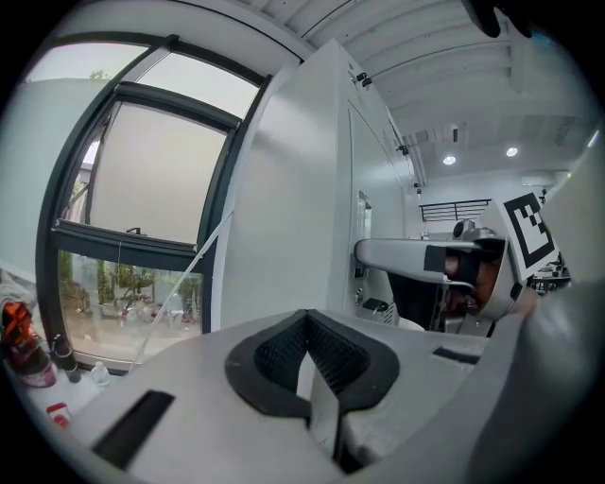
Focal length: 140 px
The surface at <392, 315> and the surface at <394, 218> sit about 8.8in from each other.
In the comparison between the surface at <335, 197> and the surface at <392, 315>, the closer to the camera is the surface at <335, 197>.
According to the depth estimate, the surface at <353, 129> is 6.7in from the camera.
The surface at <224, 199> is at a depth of 25.8in.
